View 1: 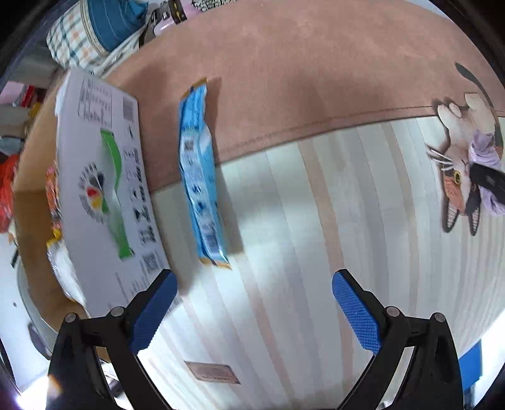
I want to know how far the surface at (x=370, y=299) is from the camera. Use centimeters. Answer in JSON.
{"estimate_cm": 7.2}
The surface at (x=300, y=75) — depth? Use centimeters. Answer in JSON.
{"estimate_cm": 13.3}
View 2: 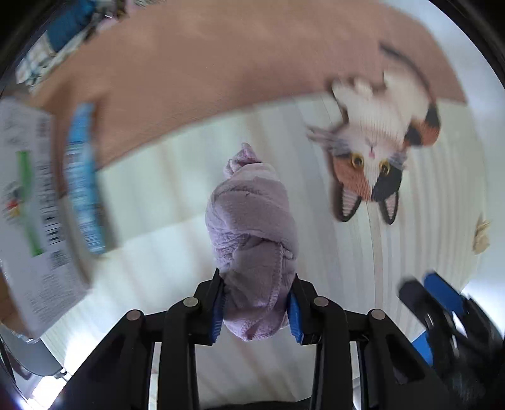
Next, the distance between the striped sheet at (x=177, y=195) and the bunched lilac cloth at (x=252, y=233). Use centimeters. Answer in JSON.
{"estimate_cm": 10.8}
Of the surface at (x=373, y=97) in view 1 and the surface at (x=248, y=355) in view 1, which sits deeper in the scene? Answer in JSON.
{"estimate": "surface at (x=248, y=355) in view 1"}
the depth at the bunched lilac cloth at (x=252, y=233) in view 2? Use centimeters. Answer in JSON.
{"estimate_cm": 9.3}
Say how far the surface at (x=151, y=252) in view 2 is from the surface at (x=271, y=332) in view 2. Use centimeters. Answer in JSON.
{"estimate_cm": 14.4}
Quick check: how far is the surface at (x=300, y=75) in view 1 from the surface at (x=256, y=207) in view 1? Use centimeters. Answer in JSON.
{"estimate_cm": 12.3}
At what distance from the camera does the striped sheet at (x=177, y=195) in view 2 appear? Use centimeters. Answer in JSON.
{"estimate_cm": 17.0}
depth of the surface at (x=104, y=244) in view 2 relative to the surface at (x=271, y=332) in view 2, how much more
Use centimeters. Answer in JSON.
{"estimate_cm": 7.2}
